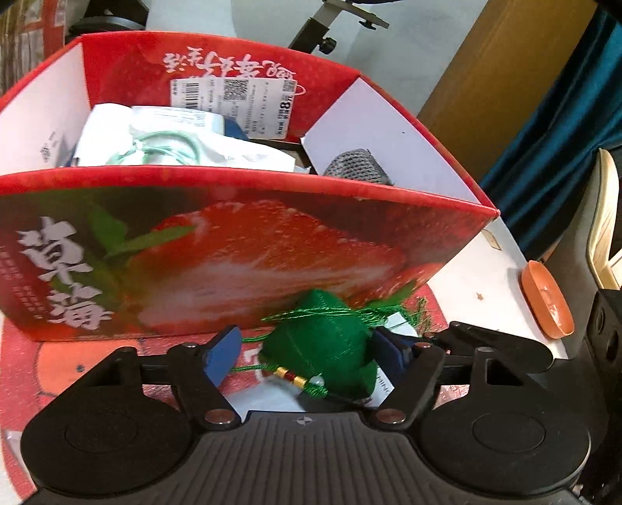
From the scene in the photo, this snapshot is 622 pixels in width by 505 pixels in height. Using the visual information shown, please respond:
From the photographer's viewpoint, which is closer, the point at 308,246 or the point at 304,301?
the point at 308,246

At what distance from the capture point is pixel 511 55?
41.4 centimetres

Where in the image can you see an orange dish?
(546,297)

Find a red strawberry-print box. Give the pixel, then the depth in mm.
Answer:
(233, 249), 112 mm

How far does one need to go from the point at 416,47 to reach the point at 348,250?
79.1cm

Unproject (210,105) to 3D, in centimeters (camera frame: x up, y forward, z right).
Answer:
(16.1, 25.5, -9.7)

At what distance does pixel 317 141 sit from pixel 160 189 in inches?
10.37

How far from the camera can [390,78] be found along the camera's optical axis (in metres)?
0.704

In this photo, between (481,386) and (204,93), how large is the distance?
0.308m

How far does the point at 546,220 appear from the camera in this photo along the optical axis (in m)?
0.536

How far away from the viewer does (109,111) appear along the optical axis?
0.143 metres

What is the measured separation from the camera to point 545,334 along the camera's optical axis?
326 millimetres

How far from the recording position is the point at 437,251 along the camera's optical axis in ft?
0.584

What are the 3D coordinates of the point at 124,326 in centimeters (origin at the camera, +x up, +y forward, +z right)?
(-3.6, 13.7, -10.1)

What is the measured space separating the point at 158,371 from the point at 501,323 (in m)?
0.370

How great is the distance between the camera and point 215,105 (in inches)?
10.11

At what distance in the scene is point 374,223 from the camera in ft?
0.419

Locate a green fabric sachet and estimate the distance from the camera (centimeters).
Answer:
(323,346), 15.1 centimeters

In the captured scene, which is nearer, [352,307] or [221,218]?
[221,218]

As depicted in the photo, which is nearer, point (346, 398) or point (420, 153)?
point (346, 398)
